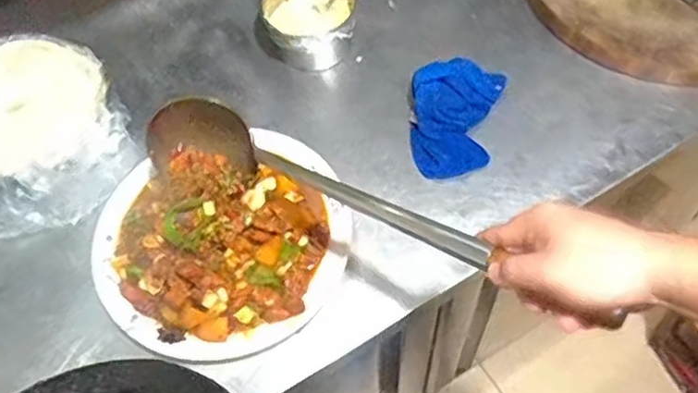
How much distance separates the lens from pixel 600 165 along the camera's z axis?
0.839 meters

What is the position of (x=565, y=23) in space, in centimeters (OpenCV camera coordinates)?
(30.0, -24.0, 92.4)

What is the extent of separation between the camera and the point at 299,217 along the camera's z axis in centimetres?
78.9

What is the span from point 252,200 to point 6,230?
0.324 metres

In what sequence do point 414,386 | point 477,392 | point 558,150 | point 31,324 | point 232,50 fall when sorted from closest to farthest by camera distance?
point 31,324, point 558,150, point 232,50, point 414,386, point 477,392

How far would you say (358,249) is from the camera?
0.772m

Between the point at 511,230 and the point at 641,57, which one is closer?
the point at 511,230

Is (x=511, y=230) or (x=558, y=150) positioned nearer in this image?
(x=511, y=230)

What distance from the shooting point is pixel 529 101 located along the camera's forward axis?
2.939 ft

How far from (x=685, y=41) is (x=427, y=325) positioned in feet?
2.252

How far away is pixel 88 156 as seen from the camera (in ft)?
2.740

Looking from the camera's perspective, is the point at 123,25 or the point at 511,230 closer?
the point at 511,230

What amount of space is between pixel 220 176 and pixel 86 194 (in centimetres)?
19.4

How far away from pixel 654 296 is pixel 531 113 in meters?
0.464

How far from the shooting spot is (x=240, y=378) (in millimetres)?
751

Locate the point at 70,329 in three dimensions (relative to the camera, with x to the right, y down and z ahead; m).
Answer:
(-0.322, 0.154, 0.774)

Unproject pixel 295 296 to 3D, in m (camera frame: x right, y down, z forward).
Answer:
(-0.060, 0.111, 0.742)

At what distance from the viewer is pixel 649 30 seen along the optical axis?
0.904 m

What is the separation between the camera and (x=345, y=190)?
619 mm

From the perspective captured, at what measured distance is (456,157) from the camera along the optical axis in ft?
2.794

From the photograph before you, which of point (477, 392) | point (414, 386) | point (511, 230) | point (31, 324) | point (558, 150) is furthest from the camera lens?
point (477, 392)

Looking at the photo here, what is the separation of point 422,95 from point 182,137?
31.8cm

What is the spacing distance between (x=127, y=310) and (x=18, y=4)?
67.1cm
